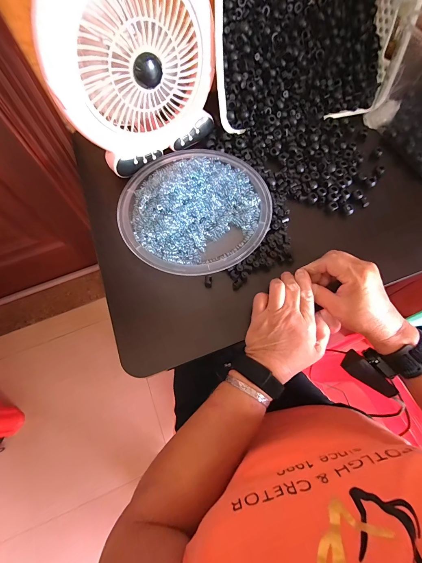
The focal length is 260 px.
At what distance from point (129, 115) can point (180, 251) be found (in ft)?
0.712

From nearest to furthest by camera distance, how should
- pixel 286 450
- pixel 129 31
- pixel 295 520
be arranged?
pixel 295 520, pixel 286 450, pixel 129 31

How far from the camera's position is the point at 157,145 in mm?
452

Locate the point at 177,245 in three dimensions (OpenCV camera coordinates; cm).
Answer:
(-4.9, -5.4, 39.1)

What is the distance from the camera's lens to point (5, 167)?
2.324 feet

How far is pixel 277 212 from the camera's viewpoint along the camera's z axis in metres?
0.416

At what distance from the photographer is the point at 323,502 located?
0.658ft

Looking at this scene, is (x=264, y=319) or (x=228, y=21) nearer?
(x=264, y=319)

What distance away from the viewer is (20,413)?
1019mm

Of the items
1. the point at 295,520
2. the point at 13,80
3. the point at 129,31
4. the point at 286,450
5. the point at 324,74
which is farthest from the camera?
the point at 324,74

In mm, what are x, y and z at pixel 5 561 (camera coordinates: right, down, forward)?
(-700, 955, 894)

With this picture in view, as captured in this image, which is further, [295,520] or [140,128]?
[140,128]

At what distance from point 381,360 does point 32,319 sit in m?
1.297

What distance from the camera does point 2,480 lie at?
955mm

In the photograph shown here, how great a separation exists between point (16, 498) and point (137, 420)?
20.32 inches

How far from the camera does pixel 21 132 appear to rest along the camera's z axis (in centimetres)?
48.3

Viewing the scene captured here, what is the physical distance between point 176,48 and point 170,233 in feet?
0.829

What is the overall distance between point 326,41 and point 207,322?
1.863 feet

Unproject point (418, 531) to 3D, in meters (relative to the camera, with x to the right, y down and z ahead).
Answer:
(0.132, 0.160, 0.167)

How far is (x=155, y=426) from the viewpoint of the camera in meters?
1.000

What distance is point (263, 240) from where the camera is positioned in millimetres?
392

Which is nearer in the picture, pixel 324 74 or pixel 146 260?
pixel 146 260

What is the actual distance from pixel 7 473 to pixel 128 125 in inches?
49.84
